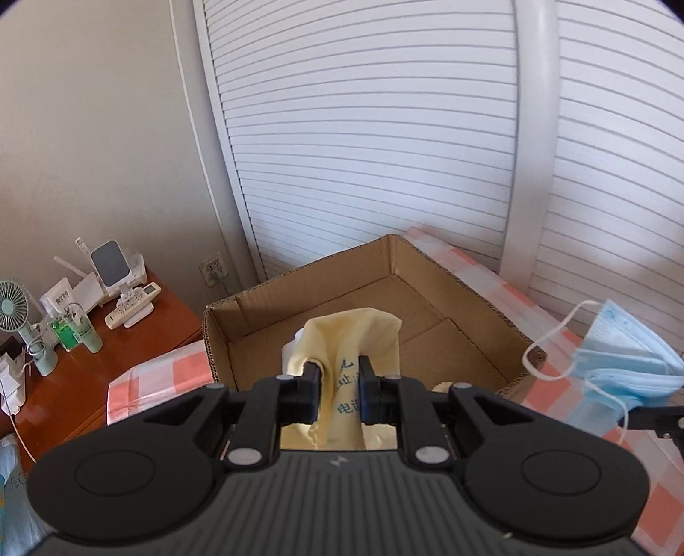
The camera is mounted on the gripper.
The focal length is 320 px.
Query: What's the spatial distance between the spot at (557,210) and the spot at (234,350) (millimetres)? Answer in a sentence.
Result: The segment joining the spot at (557,210) and the spot at (234,350) has a length of 438 millimetres.
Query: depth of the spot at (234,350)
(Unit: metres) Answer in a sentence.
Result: The spot at (234,350) has a depth from the camera of 0.359 metres.
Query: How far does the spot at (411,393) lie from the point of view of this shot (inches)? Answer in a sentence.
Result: The spot at (411,393) has a depth from the camera of 3.6 inches.
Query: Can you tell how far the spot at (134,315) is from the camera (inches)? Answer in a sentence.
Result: The spot at (134,315) appears at a camera distance of 20.9 inches.
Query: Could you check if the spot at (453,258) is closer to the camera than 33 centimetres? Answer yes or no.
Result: No.
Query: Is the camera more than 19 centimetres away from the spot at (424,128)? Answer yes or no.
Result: Yes.
